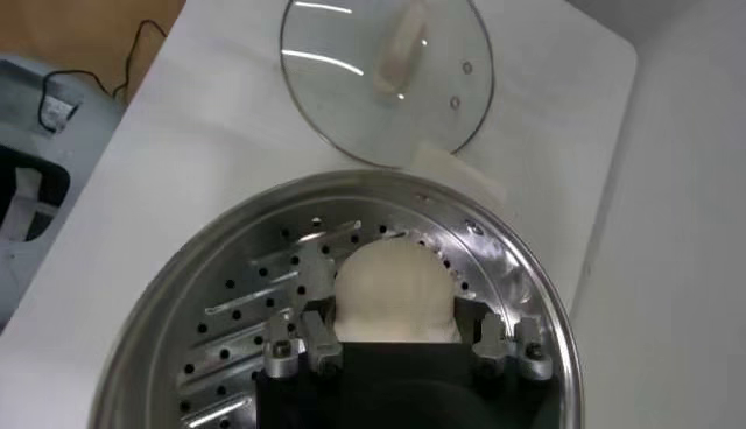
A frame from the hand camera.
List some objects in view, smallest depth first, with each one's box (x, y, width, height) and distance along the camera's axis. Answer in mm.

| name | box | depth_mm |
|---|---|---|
| metal steamer pot | [90, 170, 493, 259] | 264 |
| glass pot lid | [281, 0, 212, 167] | 451 |

